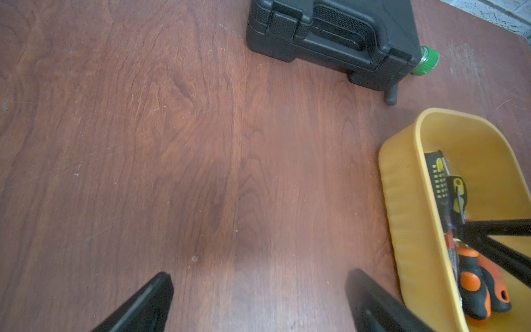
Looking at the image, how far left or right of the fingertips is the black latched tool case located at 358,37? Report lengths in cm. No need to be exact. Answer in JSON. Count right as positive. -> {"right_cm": 13}
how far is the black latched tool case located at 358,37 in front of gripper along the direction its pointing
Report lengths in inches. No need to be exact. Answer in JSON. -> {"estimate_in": 9}
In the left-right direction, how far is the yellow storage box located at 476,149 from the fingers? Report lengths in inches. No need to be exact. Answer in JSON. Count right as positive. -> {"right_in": 12}
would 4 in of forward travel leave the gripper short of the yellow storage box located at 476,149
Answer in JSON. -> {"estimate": true}
